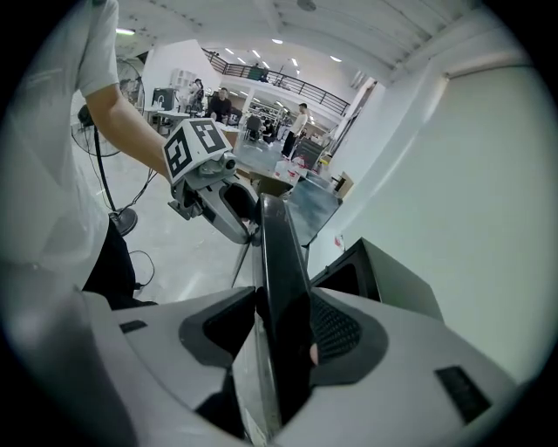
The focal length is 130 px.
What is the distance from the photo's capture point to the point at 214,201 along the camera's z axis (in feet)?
0.547

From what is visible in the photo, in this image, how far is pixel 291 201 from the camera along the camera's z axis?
140.8 cm

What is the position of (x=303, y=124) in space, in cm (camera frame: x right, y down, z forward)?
(57.6, -266.4, 303.9)

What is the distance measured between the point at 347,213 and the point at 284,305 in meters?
1.412

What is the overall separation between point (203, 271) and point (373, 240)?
1443 mm

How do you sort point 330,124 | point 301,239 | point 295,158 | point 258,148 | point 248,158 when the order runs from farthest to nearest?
point 330,124
point 258,148
point 248,158
point 295,158
point 301,239

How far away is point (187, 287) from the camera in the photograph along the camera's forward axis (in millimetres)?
861

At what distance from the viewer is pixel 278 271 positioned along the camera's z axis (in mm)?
116

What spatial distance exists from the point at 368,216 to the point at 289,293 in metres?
1.280

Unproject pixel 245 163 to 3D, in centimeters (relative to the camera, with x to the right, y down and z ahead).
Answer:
(-75.4, -121.3, 249.5)

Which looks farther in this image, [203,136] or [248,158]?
[248,158]

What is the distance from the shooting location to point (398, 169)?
0.894m

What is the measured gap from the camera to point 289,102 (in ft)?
14.904

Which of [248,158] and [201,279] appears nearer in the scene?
[201,279]

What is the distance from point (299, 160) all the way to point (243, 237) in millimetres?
2387

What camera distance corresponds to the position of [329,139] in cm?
477.9

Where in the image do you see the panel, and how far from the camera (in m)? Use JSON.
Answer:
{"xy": [279, 253], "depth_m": 0.126}

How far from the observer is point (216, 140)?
16.7 centimetres

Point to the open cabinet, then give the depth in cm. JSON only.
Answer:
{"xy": [393, 280], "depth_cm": 17.6}
